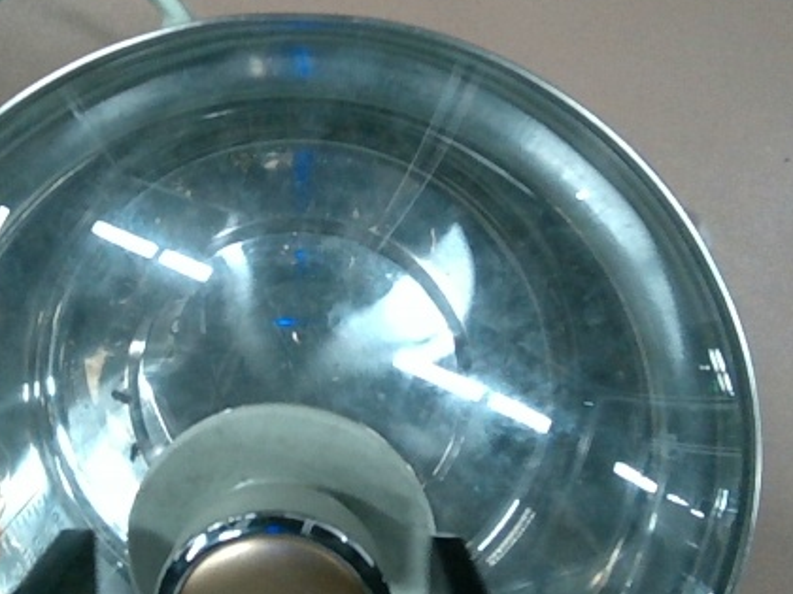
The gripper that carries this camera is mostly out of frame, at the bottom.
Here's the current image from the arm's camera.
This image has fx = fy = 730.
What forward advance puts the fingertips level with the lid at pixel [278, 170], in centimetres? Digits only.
6.1

